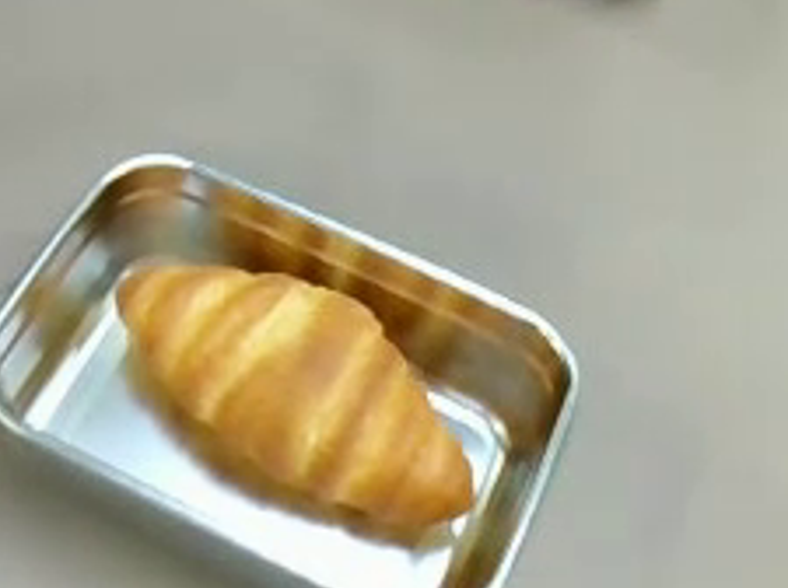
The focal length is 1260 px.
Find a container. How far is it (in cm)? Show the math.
Location: (499, 372)
Endpoints: (32, 265), (530, 514)
Size in the image = sqrt((530 - 32)^2 + (514 - 265)^2) = 557 px
Actual size: about 19.9 cm
Depth = focal length * actual size / size in the image = 1260 * 19.9 / 557 = 45.0 cm
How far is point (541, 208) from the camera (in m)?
0.545
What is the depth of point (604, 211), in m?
0.549
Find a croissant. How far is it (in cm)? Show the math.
Location: (281, 372)
Endpoints: (119, 309), (468, 464)
Size in the image = sqrt((468 - 119)^2 + (464 - 309)^2) = 382 px
Actual size: about 14.0 cm
Depth = focal length * actual size / size in the image = 1260 * 14.0 / 382 = 46.2 cm
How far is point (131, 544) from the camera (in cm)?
44.3
